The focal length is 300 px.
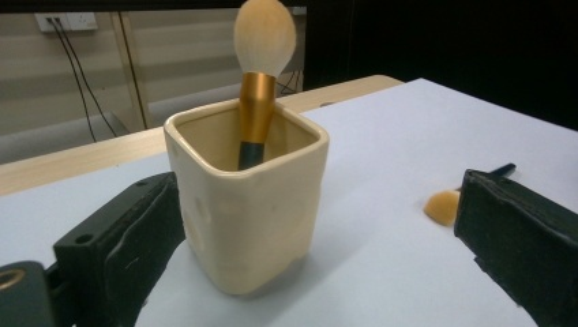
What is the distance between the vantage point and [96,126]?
1269 mm

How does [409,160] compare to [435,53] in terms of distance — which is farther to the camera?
[435,53]

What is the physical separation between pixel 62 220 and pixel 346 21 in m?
1.381

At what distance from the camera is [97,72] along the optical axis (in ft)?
3.848

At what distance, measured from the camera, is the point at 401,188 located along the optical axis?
0.318 meters

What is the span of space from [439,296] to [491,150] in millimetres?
275

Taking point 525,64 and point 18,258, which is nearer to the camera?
point 18,258

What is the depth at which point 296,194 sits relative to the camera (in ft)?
0.574

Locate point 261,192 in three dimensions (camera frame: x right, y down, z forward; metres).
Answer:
(-0.015, 0.015, 0.153)

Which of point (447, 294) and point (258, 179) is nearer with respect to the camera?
point (258, 179)

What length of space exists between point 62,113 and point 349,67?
127.1cm

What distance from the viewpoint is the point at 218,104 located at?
20.4 centimetres

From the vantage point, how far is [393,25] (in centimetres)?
118.3

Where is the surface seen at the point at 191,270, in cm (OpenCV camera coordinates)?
(-7.3, 7.9, 21.9)

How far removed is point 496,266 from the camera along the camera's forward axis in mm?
76

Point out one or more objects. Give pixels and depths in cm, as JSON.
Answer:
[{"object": "cup", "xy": [248, 211], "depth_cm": 15.5}]

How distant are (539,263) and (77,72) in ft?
4.645

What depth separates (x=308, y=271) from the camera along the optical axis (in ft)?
0.742
